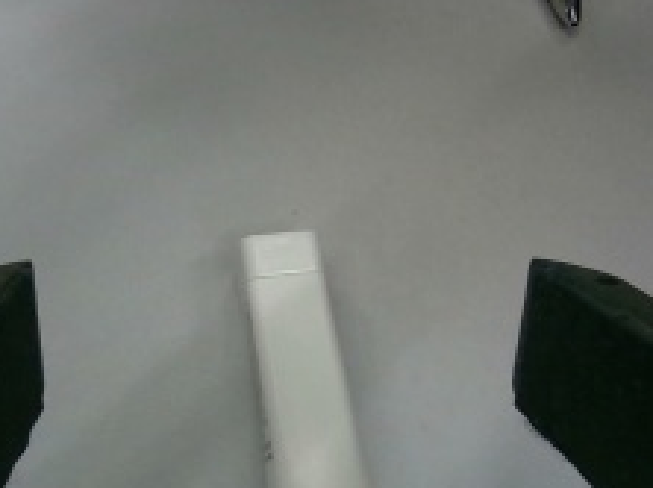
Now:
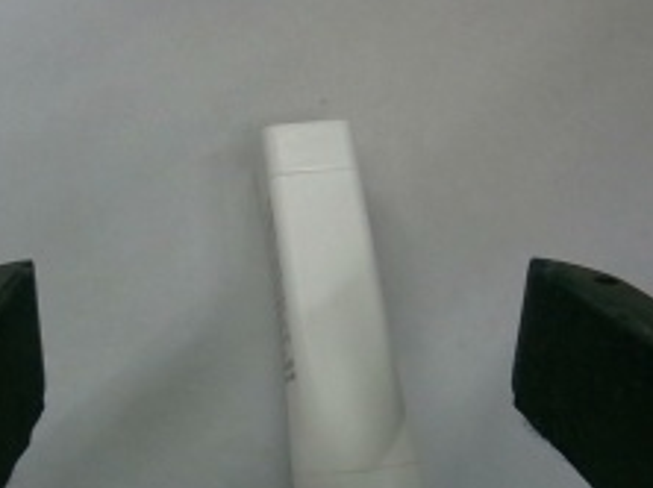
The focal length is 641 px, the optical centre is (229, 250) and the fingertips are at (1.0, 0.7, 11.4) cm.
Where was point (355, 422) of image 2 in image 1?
out of view
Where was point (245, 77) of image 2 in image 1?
[226, 194]
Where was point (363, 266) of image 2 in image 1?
[329, 356]
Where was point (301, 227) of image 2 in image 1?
[274, 324]
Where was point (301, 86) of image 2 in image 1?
[275, 201]
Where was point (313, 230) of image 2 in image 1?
[285, 326]
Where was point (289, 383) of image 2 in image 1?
[267, 463]
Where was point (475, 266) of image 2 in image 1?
[431, 354]
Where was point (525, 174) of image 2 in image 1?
[472, 272]
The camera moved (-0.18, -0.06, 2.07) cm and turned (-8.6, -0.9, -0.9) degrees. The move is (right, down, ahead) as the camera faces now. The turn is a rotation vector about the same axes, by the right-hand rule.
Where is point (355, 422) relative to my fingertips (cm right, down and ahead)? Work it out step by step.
Same point in image 1: out of view, so can't triangulate
Depth ≈ 11.5 cm
Right of the camera = (x - centre x) · depth / focal length = (355 - 229) · 11.5 / 641 = 2.3 cm
Down from the camera = (y - centre y) · depth / focal length = (422 - 250) · 11.5 / 641 = 3.1 cm
From the fingertips = (right, down, depth) - fingertips = (2.3, 3.1, 11.5) - (1.0, 0.7, 11.4) = (1.3, 2.4, 0.1) cm
Between the fingers? no
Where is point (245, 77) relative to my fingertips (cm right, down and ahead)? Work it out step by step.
Same point in image 1: (226, 194)
Lens distortion: small
Without the rotation = (226, 194) rotated by (8.6, 0.9, 0.9) degrees = (238, 95)
Parallax in y = 95 - 77 = 18 px
Pixels from centre = 95 - 250 = -155 px
Depth = (focal length · move down - pixels from centre · move ahead) / parallax = (641 · (-0.06) - (-155) · 2.07) / 18 = (-38.46 - (-320.85)) / 18 = 282.39 / 18 = 15.7 cm
Right of the camera = (x - centre x) · depth / focal length = (245 - 229) · 15.7 / 641 = 0.4 cm
Down from the camera = (y - centre y) · depth / focal length = (77 - 250) · 15.7 / 641 = -4.2 cm
From the fingertips = (right, down, depth) - fingertips = (0.4, -4.2, 15.7) - (1.0, 0.7, 11.4) = (-0.6, -4.9, 4.3) cm
Between the fingers? no
